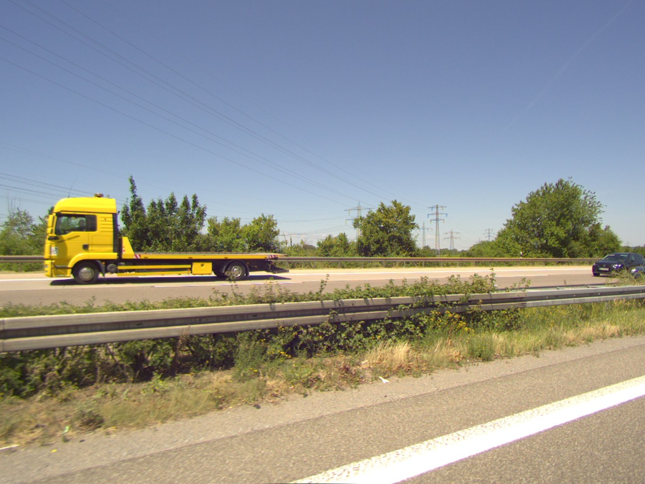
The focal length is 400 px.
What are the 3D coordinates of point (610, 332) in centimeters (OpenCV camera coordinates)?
(540, 163, 762)

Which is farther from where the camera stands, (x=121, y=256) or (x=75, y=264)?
(x=121, y=256)

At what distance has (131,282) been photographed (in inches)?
548

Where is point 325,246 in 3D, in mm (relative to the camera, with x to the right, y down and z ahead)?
(183, 356, 30821)

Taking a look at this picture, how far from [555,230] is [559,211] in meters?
2.85

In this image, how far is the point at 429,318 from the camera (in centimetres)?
631

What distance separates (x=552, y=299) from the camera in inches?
324

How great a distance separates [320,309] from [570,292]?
6279 mm

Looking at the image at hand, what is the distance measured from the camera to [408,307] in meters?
6.24

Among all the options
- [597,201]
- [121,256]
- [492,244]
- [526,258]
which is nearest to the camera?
[121,256]

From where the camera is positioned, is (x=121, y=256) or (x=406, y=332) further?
(x=121, y=256)

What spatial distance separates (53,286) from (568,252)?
5196 cm

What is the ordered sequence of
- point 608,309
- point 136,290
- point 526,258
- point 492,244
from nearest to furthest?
point 608,309 → point 136,290 → point 526,258 → point 492,244

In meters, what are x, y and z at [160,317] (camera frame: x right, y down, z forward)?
(-1.79, 0.80, 4.31)

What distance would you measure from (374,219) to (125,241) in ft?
76.5

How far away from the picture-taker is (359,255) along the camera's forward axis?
28.3 meters

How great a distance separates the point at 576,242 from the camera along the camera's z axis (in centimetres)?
4805

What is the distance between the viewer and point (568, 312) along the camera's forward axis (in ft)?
27.0

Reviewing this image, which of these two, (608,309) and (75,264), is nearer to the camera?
(608,309)

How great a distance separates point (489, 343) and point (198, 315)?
13.9ft

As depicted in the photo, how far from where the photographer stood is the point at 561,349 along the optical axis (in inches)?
241

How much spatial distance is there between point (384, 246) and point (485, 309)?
88.0ft

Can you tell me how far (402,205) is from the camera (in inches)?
1435
